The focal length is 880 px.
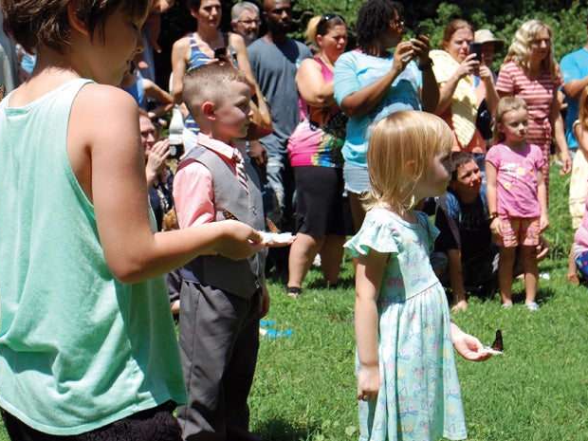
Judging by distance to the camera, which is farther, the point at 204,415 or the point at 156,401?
the point at 204,415

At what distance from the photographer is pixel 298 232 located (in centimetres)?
713

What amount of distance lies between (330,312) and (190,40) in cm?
269

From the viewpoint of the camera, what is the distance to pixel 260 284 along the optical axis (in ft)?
12.4

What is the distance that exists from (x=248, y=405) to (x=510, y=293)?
327 centimetres

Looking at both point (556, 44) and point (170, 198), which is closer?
point (170, 198)

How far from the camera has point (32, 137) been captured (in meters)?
1.90

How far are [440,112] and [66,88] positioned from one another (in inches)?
218

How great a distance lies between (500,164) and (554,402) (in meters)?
2.84

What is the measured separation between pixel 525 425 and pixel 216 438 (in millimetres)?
1512

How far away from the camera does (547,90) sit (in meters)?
8.18

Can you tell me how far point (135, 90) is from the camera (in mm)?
7309

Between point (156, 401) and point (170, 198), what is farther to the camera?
point (170, 198)

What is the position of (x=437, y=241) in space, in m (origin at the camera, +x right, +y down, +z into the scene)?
(1.14, 0.17, 6.94)

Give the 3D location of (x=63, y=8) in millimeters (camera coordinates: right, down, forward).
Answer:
(-484, -446, 1844)

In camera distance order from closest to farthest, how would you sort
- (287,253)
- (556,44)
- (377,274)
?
(377,274) → (287,253) → (556,44)

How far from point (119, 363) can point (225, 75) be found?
6.68 ft

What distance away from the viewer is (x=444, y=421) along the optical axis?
327 cm

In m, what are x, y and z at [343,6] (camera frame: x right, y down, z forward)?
(0.88, -3.81, 15.55)

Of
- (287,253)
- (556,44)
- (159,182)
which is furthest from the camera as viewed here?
(556,44)

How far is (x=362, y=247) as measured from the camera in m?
3.10

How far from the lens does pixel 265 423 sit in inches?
165

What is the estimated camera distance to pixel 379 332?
10.5 ft
